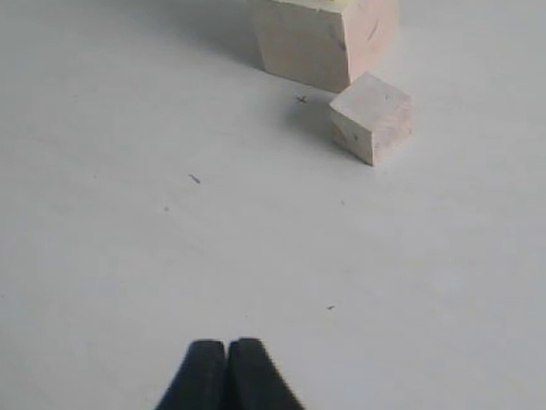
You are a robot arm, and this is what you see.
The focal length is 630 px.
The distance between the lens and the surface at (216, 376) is 99 millimeters.
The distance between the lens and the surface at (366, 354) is 378 millimeters.
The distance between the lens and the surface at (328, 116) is 487 millimeters.
